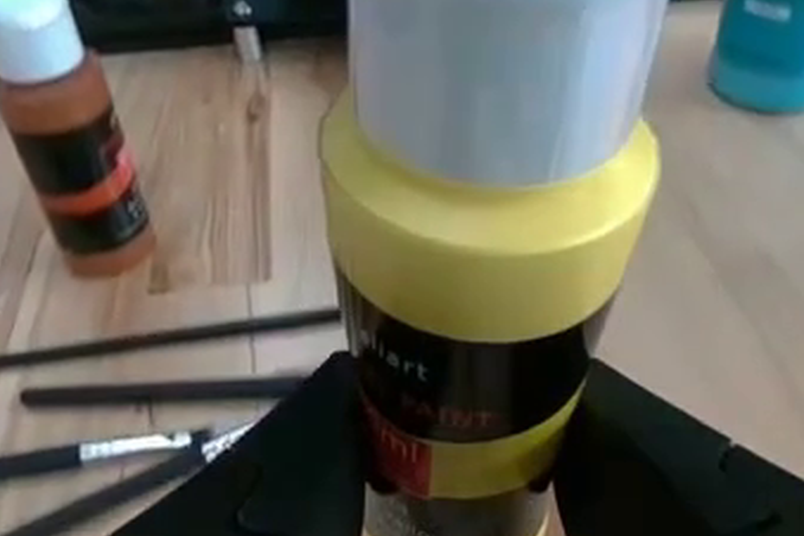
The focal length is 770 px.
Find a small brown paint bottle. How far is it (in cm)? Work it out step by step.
Position in the image: (48, 81)
Endpoints: (15, 142), (112, 110)
Size in the image = √((112 − 15)² + (142 − 110)²) = 102 px
Actual size ≈ 3.1 cm
Depth = focal length × actual size ÷ size in the image = 770 × 3.1 ÷ 102 = 23.4 cm
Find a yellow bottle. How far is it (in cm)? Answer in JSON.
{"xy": [489, 145], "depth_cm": 6.2}
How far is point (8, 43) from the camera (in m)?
0.22
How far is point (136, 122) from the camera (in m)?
0.35
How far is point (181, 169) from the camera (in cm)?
32.5
